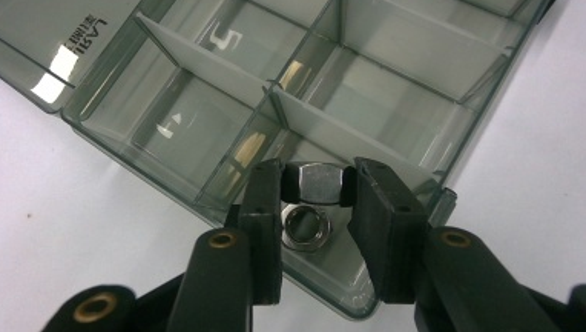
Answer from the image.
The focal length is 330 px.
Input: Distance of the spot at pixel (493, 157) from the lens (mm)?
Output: 143
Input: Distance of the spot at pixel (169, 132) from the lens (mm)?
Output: 159
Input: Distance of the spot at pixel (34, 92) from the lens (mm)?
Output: 169
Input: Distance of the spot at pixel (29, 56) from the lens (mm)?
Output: 174
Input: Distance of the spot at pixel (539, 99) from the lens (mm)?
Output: 146
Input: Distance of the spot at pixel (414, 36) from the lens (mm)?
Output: 125
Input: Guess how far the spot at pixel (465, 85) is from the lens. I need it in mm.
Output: 135
